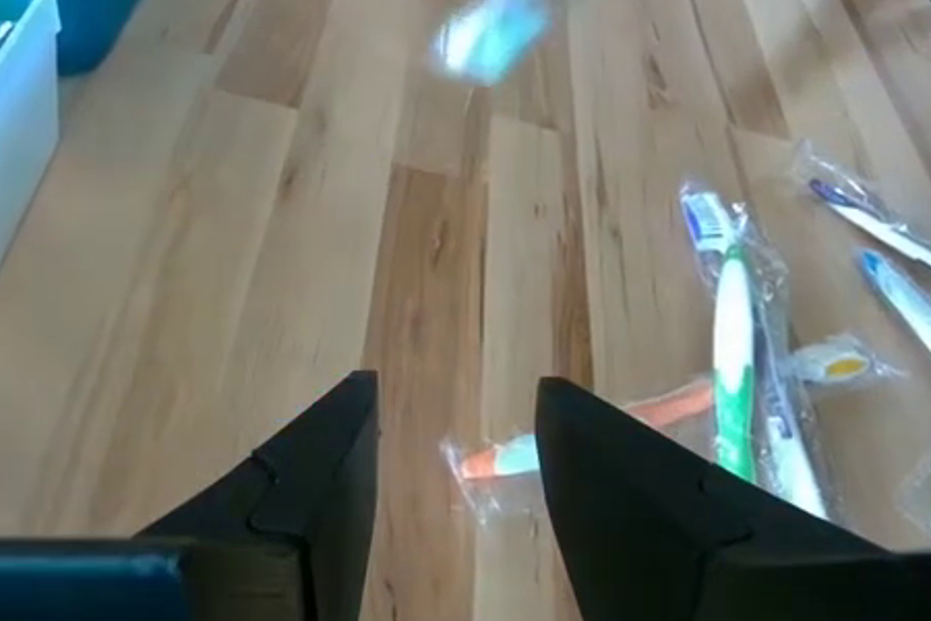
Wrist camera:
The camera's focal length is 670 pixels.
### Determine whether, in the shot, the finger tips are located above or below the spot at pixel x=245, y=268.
below

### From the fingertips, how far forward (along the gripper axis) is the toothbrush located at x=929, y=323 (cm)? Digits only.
18.7

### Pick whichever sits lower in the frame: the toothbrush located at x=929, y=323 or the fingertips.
the fingertips

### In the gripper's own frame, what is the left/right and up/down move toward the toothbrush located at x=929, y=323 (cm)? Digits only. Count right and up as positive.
23.2, -5.9

